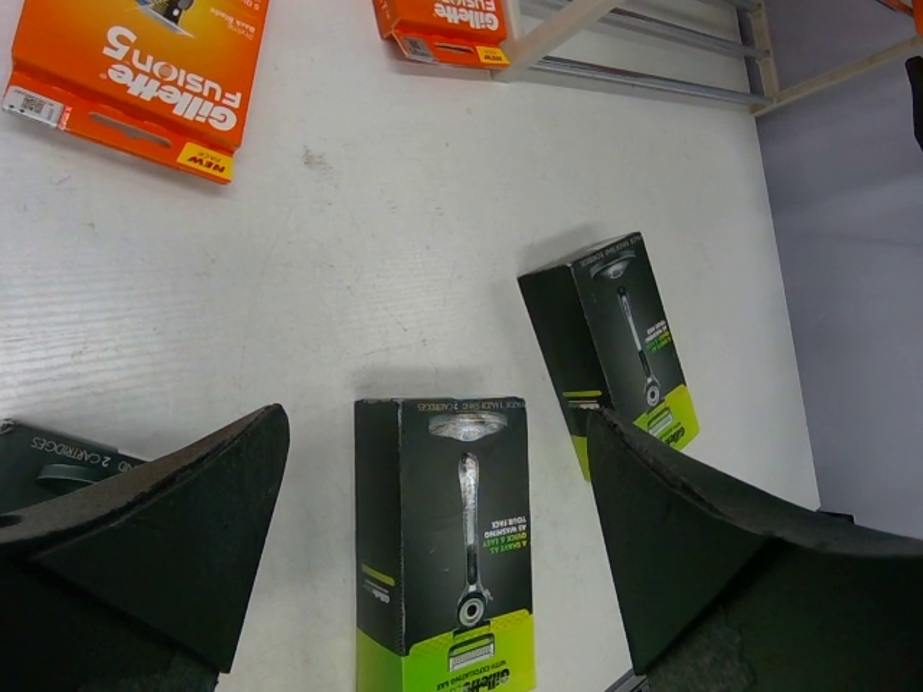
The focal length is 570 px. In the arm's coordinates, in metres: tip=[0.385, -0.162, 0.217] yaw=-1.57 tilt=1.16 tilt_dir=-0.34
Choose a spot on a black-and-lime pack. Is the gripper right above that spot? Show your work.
Black-and-lime pack: pixel (443, 532)
Going straight down, the gripper lands at: (231, 427)
Offset right in the picture ≈ 0.106 m
Offset up in the picture ≈ -0.058 m
Picture right, in the arm's axes = (cos(yaw), sin(yaw)) = (cos(-1.57), sin(-1.57)) = (0.001, -1.000)
Picture up, in the arm's axes = (-sin(yaw), cos(yaw)) = (1.000, 0.001)
Move = offset right × picture right + offset up × picture up = 0.106 × (0.001, -1.000) + (-0.058) × (1.000, 0.001) = (-0.058, -0.106) m
New position = tip + move = (0.385, -0.162) + (-0.058, -0.106) = (0.327, -0.268) m
Length of the move = √((-0.058)² + (-0.106)²) = 0.121 m
Lined up (within 0.02 m)? 0.121 ≥ 0.02, so no
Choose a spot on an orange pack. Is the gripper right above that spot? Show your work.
Orange pack: pixel (447, 32)
Going straight down, the gripper lands at: (231, 427)
Offset right in the picture ≈ 0.116 m
Offset up in the picture ≈ 0.276 m
Picture right, in the arm's axes = (cos(yaw), sin(yaw)) = (cos(-1.57), sin(-1.57)) = (0.001, -1.000)
Picture up, in the arm's axes = (-sin(yaw), cos(yaw)) = (1.000, 0.001)
Move = offset right × picture right + offset up × picture up = 0.116 × (0.001, -1.000) + 0.276 × (1.000, 0.001) = (0.276, -0.116) m
New position = tip + move = (0.385, -0.162) + (0.276, -0.116) = (0.661, -0.278) m
Length of the move = √(0.276² + (-0.116)²) = 0.299 m
Lined up (within 0.02 m)? 0.299 ≥ 0.02, so no
